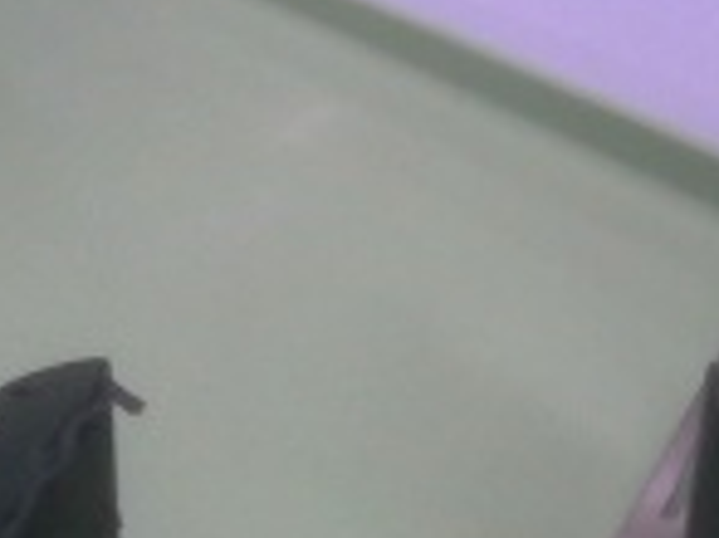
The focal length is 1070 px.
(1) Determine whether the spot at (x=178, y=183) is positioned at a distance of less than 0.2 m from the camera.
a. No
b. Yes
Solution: a.
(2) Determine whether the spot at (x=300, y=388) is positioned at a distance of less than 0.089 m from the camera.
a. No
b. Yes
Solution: a.
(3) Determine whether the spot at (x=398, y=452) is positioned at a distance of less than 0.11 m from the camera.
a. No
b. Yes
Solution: a.
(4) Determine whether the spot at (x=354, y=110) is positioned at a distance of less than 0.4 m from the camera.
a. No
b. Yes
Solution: b.
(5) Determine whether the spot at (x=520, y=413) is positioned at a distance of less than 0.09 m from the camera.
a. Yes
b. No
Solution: b.
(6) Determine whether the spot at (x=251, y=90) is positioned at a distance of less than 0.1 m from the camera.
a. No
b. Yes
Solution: a.
